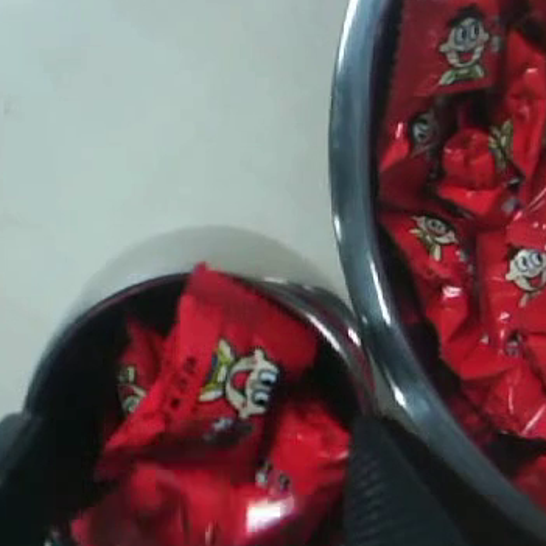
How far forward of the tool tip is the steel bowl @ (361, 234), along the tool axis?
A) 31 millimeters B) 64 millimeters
B)
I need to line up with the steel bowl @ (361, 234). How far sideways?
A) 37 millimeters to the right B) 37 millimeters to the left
A)
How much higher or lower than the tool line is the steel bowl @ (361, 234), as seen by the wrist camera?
17 millimeters up
